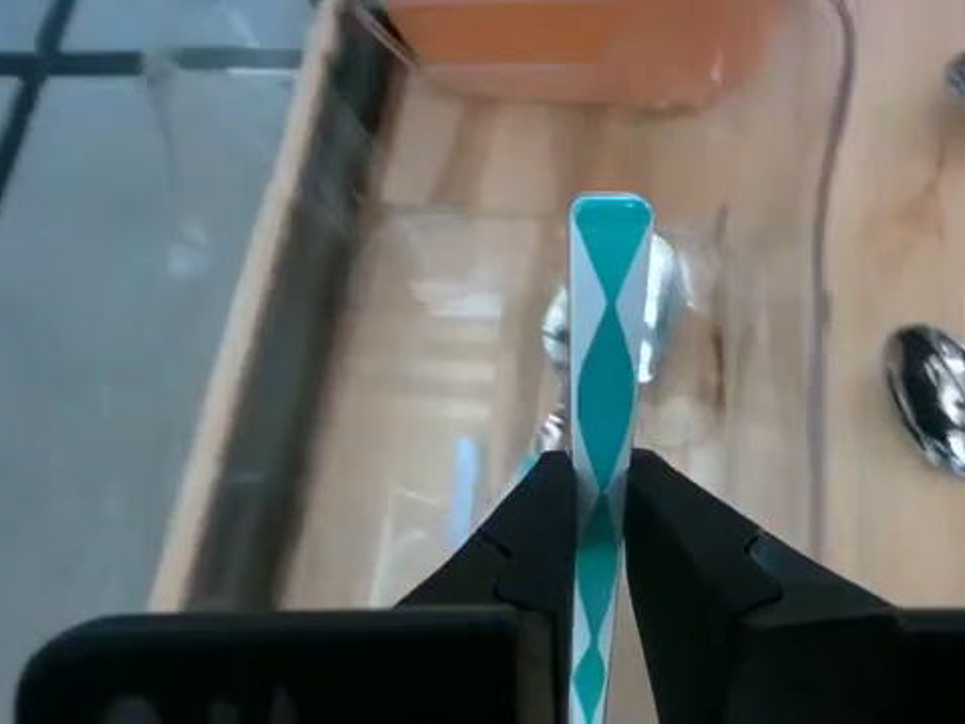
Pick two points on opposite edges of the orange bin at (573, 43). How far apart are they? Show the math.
Actual size ≈ 13.4 cm
Edges: (413, 54), (758, 54)
Apparent size = 758 - 413 = 345 px
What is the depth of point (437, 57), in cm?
25.8
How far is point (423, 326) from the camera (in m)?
0.245
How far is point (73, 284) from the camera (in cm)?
128.8
